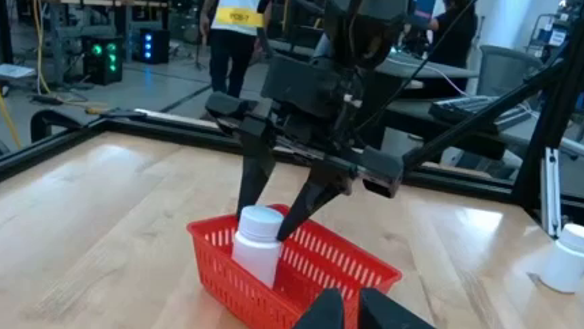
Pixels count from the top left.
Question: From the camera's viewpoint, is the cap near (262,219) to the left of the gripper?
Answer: yes

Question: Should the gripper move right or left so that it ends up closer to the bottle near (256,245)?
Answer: left

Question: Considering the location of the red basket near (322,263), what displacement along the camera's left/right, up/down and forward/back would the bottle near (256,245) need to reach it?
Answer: right: 5.7 centimeters, down: 1.9 centimeters and forward: 4.9 centimeters

